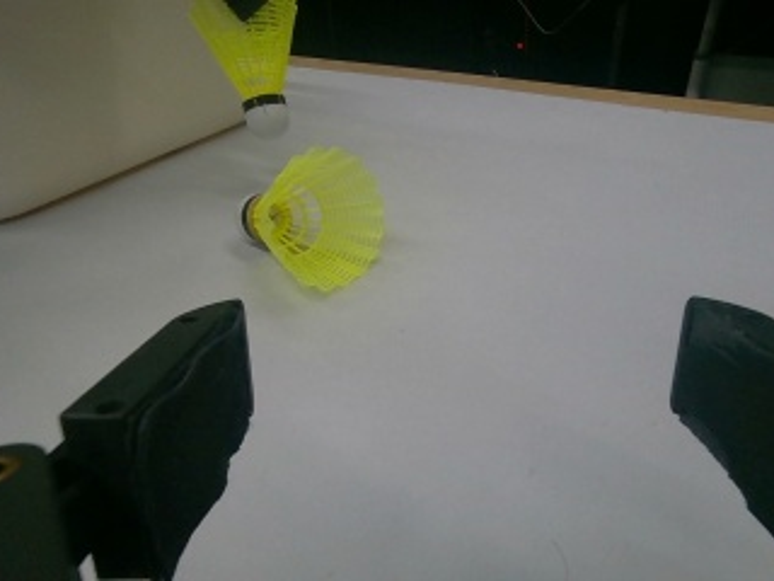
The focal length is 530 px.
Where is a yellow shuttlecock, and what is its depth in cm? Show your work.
Pixel: (313, 219)
Opposite edges: (282, 172), (367, 267)
Size in pixels = sqrt((367 - 282)^2 + (267 - 172)^2) = 127 px
Real size: about 6.0 cm
Depth = focal length * real size / size in pixels = 530 * 6.0 / 127 = 25.0 cm
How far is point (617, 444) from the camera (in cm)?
17.2
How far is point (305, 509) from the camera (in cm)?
16.2
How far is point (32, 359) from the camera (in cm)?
22.7
